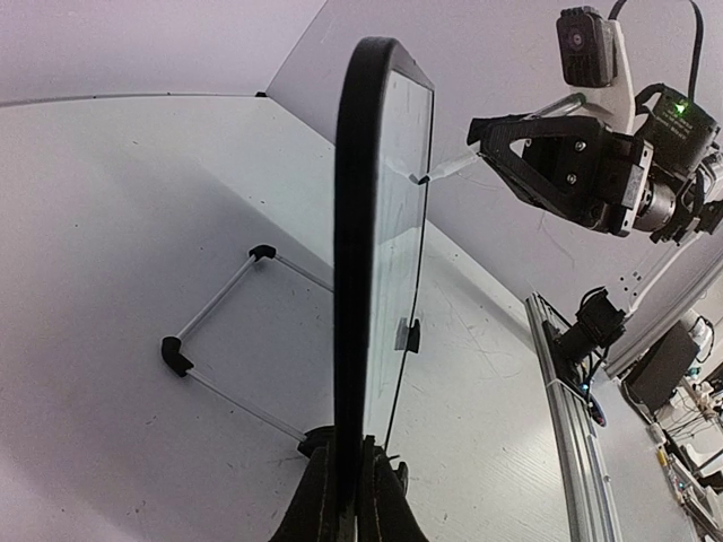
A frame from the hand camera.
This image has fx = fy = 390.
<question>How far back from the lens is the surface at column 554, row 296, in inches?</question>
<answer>about 30.1 inches</answer>
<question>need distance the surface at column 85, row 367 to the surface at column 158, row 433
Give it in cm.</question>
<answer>about 5.3 centimetres</answer>
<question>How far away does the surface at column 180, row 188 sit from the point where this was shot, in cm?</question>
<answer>about 34.0 centimetres</answer>
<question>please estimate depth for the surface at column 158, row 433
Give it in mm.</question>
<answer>about 170 millimetres</answer>
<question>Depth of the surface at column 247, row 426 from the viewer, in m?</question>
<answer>about 0.206 metres</answer>
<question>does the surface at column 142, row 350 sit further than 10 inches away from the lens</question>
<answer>no</answer>
